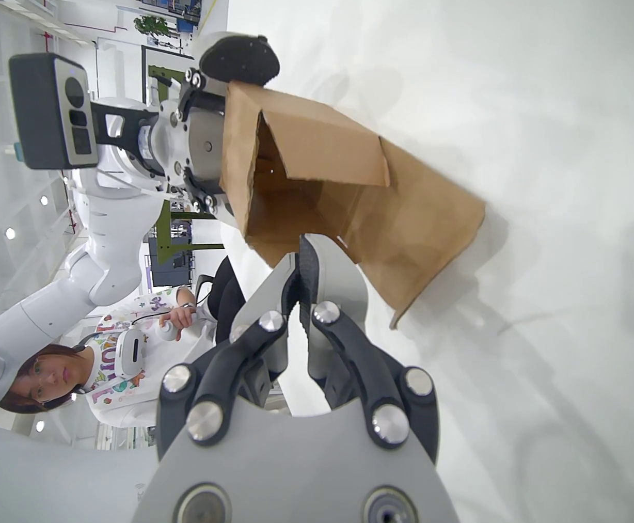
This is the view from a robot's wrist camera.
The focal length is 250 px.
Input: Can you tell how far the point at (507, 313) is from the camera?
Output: approx. 0.101 metres
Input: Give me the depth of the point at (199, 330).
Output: approx. 0.864 metres
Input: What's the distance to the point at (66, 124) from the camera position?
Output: approx. 0.127 metres
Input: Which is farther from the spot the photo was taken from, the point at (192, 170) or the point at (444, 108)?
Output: the point at (192, 170)
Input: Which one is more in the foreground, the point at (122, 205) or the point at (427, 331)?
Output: the point at (427, 331)
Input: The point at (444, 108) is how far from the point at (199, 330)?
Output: approx. 0.947 metres
